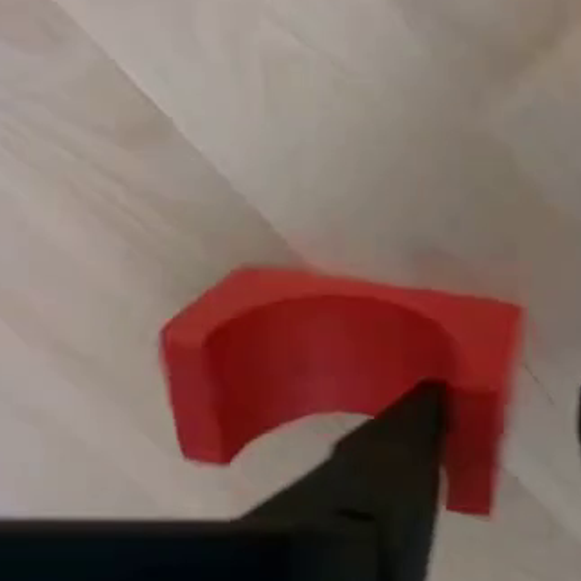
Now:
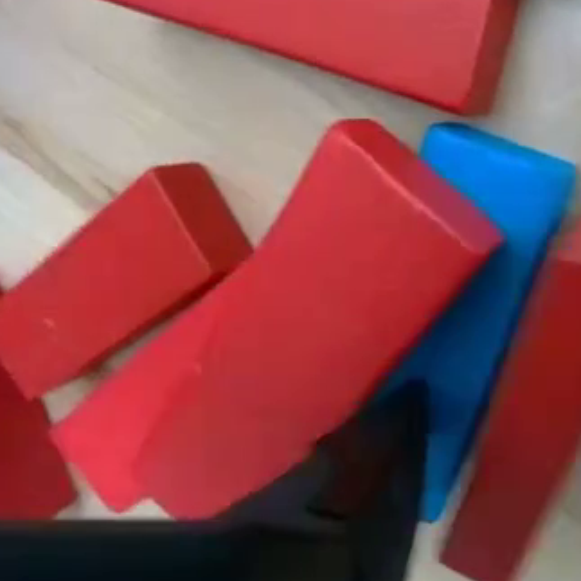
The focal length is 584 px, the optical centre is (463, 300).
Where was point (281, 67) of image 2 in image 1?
out of view
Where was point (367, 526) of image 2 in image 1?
on the gripper
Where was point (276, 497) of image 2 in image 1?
on the gripper
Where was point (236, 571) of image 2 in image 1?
on the gripper
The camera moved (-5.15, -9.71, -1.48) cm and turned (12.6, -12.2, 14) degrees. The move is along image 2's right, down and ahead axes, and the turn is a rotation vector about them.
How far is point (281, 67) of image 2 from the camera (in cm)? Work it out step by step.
Match in image 1: out of view, so can't triangulate
Depth by eye ≈ 11.0 cm
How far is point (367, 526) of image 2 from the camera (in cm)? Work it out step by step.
Match in image 1: it moves with the camera, so can't triangulate
Depth by eye ≈ 6.0 cm
